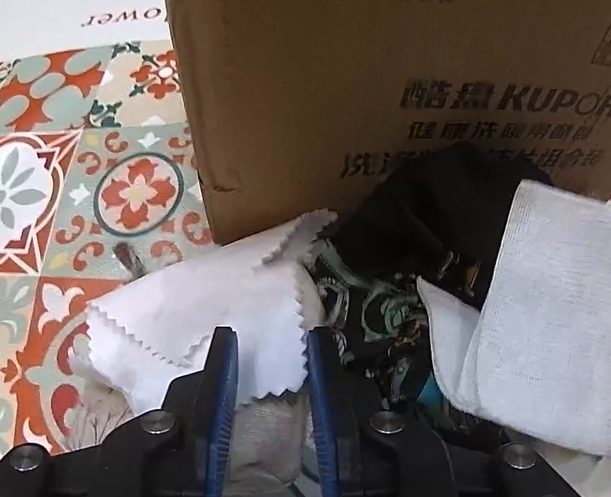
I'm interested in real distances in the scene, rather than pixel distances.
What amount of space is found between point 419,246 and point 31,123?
25.0 centimetres

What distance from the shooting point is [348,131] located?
0.141m

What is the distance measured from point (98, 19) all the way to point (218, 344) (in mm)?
327

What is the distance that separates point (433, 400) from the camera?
0.138 metres

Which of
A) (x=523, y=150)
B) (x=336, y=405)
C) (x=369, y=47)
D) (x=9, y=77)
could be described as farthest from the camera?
(x=9, y=77)

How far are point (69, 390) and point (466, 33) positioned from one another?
8.05 inches

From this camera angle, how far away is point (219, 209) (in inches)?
6.73

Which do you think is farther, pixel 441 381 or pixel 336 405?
pixel 441 381

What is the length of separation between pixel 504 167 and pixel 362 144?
2.11 inches

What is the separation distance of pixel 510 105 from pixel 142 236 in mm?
174

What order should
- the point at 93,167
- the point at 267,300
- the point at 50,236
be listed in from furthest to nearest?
the point at 93,167
the point at 50,236
the point at 267,300

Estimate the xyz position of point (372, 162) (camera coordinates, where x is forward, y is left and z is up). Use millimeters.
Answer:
(158, -25, 31)

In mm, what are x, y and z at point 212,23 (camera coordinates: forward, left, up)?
(97, 23, 56)

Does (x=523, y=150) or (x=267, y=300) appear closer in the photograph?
(x=267, y=300)

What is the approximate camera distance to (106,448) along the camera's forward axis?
68 millimetres

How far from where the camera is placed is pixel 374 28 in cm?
10.5

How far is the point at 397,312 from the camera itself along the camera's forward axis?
15.5cm

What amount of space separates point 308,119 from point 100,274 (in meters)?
0.128

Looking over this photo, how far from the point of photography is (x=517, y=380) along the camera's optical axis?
119 mm

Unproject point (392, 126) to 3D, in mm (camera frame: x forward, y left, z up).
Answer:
(142, -30, 41)

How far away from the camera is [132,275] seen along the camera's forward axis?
7.66 inches

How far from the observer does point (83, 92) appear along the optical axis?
0.255 metres

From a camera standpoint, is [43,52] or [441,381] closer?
[441,381]
